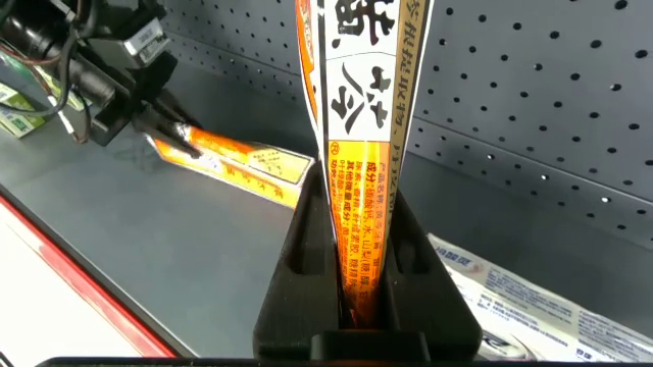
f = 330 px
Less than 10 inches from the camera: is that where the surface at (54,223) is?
nope
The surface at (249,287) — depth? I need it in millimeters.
Estimated at 315 millimeters.
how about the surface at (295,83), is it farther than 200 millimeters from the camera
yep
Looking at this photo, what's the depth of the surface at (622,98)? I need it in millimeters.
Somewhere near 236 millimeters.
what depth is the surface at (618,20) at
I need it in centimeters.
Its depth is about 21.2 centimeters.
